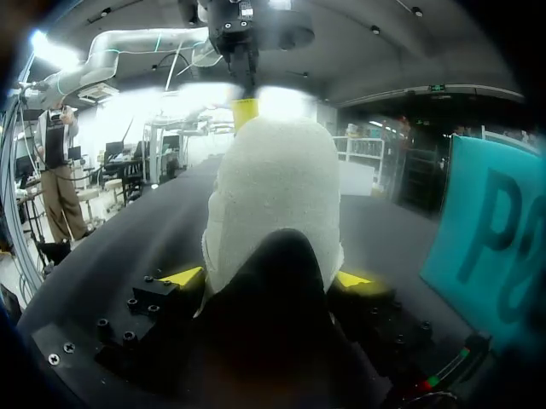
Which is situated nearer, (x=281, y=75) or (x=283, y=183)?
(x=283, y=183)

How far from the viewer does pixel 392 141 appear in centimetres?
267.0

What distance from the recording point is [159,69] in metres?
2.833

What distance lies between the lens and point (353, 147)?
3699 millimetres

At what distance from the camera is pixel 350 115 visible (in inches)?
169.56

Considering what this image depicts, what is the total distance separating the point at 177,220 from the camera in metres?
0.244

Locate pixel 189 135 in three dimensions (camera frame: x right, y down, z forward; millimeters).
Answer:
(-1458, -1347, 2972)

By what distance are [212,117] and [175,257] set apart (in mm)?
2561

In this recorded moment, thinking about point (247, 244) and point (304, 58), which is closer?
point (247, 244)

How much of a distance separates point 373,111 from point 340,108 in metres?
1.088

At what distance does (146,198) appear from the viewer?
340 millimetres

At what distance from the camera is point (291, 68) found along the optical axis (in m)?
3.635

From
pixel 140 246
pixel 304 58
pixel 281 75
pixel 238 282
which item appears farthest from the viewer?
pixel 281 75

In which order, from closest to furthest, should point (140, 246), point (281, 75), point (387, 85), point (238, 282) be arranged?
point (238, 282) → point (140, 246) → point (387, 85) → point (281, 75)

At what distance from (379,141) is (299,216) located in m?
3.727

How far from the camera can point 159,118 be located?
4.915 ft

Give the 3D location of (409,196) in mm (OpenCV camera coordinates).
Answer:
(3045, -224, 2995)

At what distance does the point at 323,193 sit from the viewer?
76 mm

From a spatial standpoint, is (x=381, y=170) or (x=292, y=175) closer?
(x=292, y=175)

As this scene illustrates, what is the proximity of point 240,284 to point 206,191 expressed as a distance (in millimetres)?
394

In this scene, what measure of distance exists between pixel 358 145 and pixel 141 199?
4.176 meters

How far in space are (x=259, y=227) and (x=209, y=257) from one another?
0.031 meters

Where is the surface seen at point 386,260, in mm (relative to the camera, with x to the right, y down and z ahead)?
(141, 64, 174)
